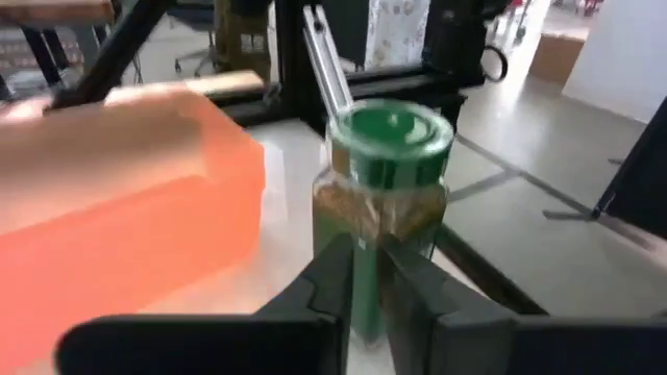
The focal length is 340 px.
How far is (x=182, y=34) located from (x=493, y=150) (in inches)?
126.30

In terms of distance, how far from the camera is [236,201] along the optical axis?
18.4 centimetres

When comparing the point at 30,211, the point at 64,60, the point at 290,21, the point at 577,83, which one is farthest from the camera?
the point at 577,83

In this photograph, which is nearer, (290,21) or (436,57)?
(290,21)

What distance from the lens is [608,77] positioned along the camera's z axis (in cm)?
263.7

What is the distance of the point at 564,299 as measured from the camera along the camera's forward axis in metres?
1.181

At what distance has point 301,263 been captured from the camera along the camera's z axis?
0.210 meters

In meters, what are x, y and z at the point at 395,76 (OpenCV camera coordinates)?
(0.082, -0.157, 0.463)

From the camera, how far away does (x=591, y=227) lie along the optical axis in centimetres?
150.4

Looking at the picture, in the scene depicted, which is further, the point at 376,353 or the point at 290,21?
the point at 290,21

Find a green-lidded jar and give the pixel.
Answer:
[388,198]

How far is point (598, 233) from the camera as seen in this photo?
1473 mm

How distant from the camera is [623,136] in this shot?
7.459 ft

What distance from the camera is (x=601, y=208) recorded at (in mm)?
1534

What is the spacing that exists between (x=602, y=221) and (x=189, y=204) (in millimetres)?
1909

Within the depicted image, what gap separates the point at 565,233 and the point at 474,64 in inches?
52.65

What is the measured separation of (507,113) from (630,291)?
163.9cm

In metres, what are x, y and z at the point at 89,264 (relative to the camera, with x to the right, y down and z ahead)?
(-0.111, 0.033, 0.150)
